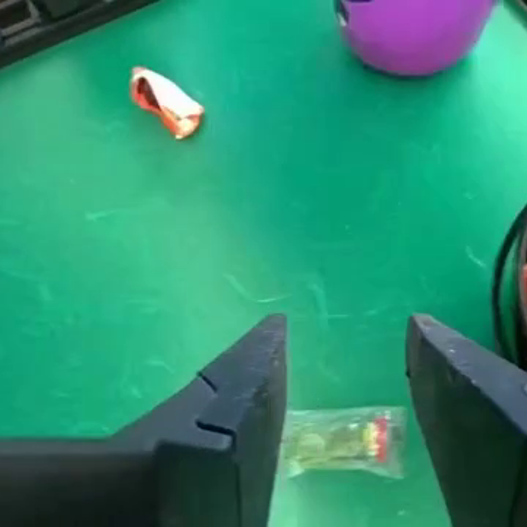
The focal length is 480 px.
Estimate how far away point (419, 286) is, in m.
0.323
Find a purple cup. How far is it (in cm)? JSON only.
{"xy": [412, 37], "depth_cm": 32.9}
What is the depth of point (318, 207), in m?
0.354
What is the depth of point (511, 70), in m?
0.382
